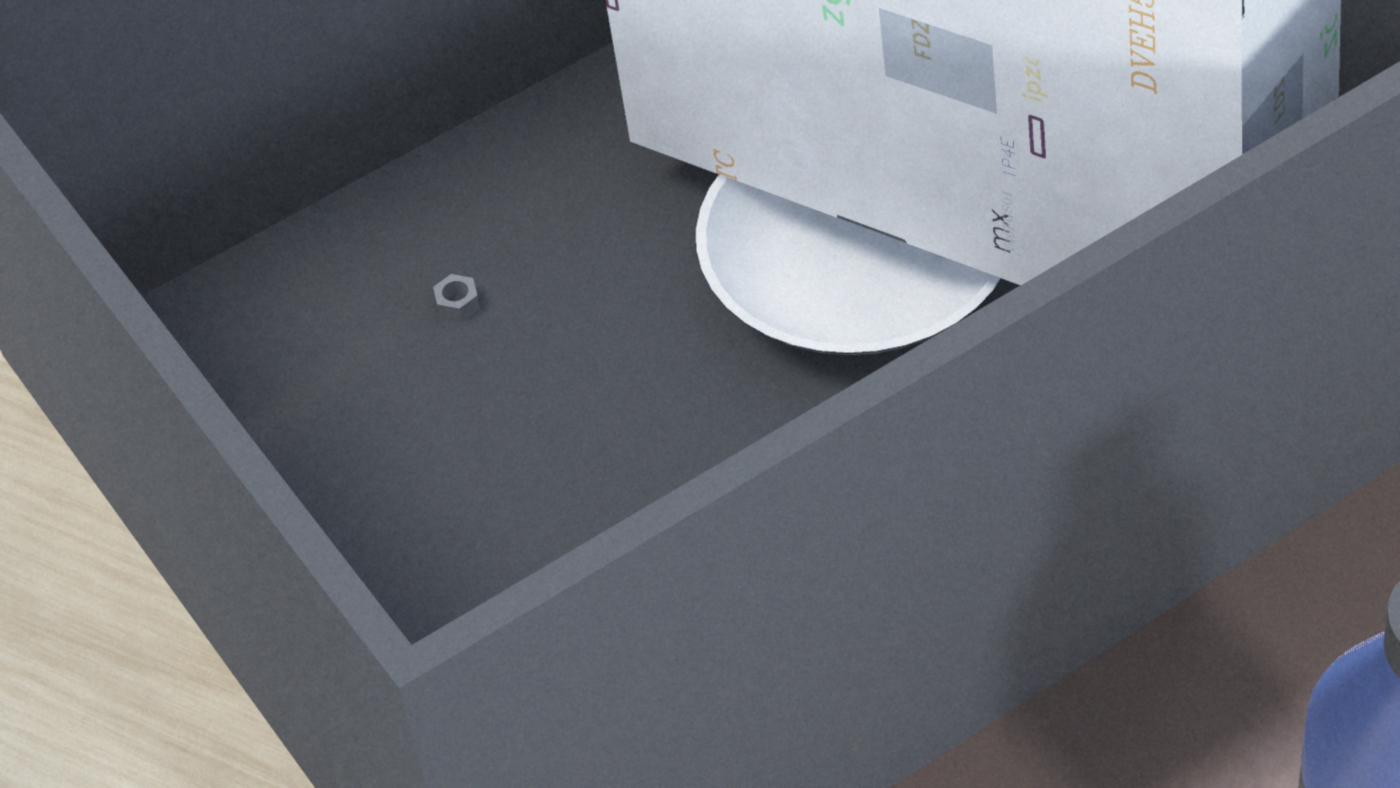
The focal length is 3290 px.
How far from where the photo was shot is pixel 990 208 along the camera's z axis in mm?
966

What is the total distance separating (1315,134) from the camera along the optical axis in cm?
83.0

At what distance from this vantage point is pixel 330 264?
1.055 metres

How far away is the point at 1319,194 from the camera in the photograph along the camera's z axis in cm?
84.5

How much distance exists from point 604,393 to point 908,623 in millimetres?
180

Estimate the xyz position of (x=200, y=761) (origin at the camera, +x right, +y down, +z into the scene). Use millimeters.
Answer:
(-143, 105, 944)

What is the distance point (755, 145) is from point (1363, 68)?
19.2 cm

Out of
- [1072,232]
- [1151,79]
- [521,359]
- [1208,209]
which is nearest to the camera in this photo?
[1208,209]

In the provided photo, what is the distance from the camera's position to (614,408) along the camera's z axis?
1.008 meters

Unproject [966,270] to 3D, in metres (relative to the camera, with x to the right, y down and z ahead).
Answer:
(0.083, -0.038, 1.021)

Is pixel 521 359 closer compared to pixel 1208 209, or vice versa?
pixel 1208 209

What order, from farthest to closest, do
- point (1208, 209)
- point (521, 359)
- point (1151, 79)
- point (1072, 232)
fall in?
point (521, 359) → point (1072, 232) → point (1151, 79) → point (1208, 209)

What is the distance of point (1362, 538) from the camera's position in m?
0.957

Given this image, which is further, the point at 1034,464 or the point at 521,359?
the point at 521,359

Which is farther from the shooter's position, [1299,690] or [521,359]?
[521,359]

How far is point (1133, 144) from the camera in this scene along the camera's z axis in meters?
0.912

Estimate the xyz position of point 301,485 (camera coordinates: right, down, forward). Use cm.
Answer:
(-12.1, 2.8, 100.0)

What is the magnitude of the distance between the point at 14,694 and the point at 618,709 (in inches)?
9.39

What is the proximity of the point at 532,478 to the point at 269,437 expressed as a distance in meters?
0.085

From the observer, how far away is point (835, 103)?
97.6 centimetres

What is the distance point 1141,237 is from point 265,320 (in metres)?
0.337

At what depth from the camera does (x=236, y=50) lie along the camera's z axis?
1008 millimetres

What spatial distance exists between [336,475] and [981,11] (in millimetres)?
246
